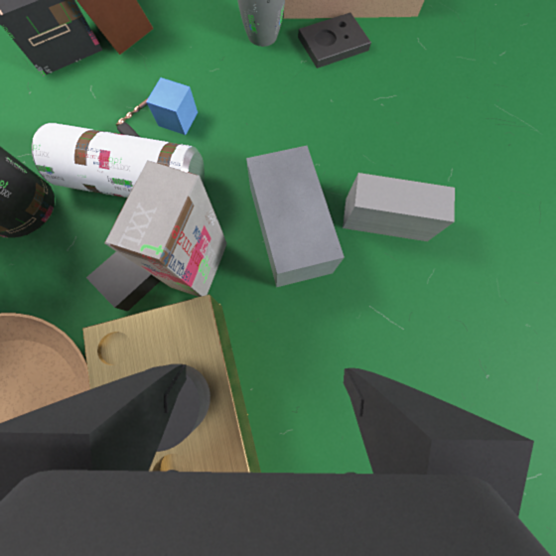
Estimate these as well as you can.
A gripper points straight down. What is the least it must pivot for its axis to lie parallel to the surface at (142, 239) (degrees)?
90 deg
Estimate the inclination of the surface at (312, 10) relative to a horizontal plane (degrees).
90 deg
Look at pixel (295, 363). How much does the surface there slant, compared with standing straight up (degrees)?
90 deg
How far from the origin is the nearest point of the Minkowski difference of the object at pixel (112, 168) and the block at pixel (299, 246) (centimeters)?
4.5 centimeters
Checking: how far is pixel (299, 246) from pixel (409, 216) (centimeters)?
9.8 centimeters
